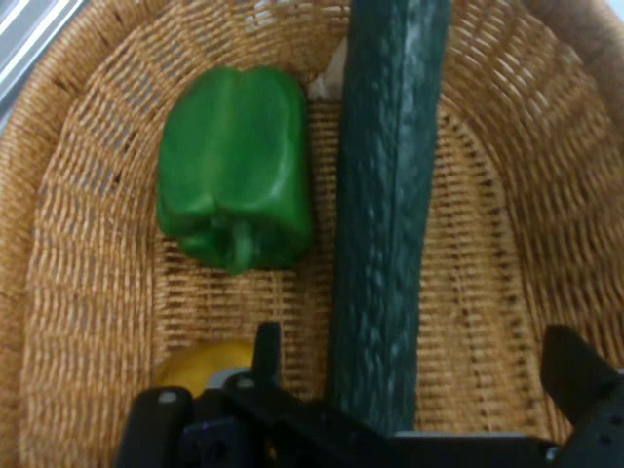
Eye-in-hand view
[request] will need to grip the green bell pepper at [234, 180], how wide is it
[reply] 6.1 centimetres
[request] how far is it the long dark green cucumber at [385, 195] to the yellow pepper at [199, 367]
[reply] 9.7 centimetres
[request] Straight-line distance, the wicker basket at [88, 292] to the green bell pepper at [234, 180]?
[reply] 9.3 centimetres
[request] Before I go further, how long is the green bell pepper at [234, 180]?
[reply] 9.0 centimetres
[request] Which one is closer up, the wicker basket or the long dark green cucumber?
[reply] the long dark green cucumber
